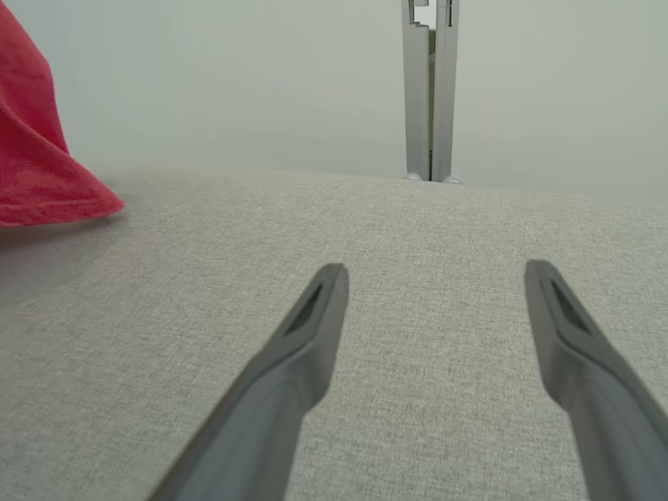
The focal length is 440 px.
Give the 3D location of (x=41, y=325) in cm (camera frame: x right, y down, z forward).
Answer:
(-16.6, 4.3, 28.5)

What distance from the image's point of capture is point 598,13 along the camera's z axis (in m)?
0.511

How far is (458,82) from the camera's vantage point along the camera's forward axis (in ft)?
2.071

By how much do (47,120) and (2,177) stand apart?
0.152 ft

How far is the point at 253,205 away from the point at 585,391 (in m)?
0.343

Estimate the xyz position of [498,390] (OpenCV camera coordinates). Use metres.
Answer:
(0.078, 0.067, 0.202)

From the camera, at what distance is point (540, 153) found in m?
0.638

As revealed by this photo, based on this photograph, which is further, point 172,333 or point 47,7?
point 47,7

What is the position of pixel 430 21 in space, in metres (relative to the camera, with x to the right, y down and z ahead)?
(0.135, -0.324, 0.602)

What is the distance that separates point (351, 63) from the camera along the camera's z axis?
0.677 meters

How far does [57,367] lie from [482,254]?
0.253 m

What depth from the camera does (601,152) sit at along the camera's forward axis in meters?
0.600

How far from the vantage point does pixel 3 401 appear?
9.55 inches

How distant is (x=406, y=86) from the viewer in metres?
0.663

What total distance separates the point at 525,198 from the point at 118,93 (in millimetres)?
787

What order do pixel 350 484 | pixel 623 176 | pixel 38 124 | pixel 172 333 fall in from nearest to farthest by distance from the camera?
1. pixel 350 484
2. pixel 172 333
3. pixel 38 124
4. pixel 623 176

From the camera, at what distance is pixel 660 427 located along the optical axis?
5.8cm

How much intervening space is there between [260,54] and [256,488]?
2.472 feet

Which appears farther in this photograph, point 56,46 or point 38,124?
point 56,46

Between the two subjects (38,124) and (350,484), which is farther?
(38,124)

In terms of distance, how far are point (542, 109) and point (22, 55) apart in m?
0.586

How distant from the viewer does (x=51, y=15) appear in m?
0.835

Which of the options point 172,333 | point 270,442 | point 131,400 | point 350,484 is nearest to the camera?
point 270,442
